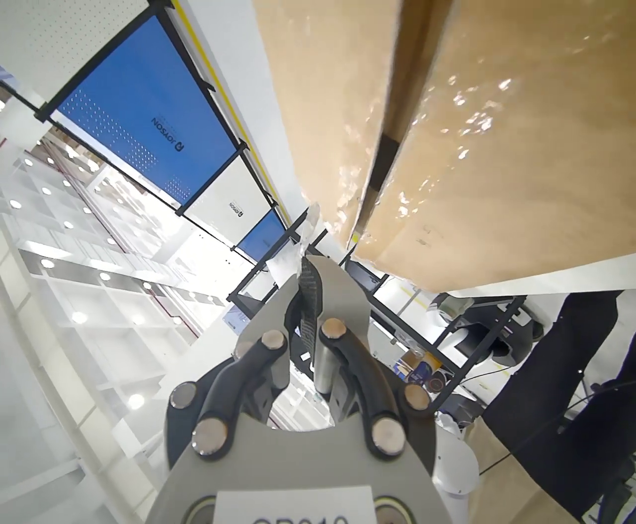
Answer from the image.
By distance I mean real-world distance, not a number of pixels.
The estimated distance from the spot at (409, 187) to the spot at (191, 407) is 0.158 m.
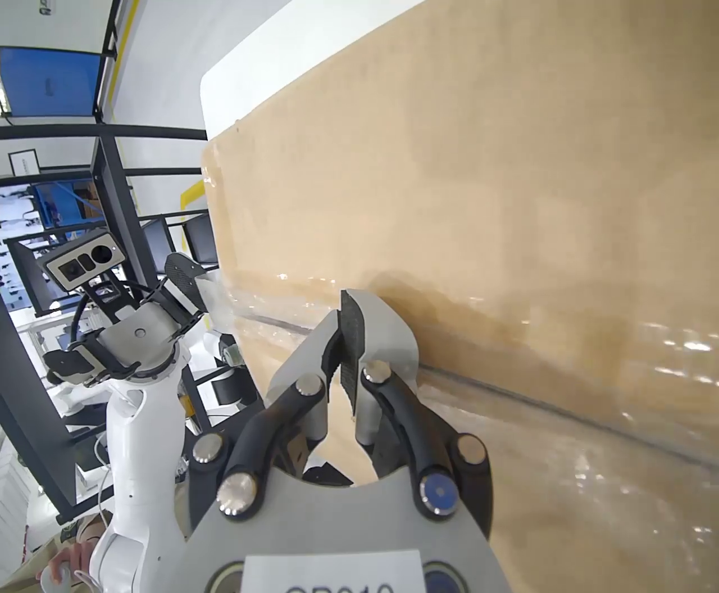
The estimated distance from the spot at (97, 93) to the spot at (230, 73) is 3.409 m.
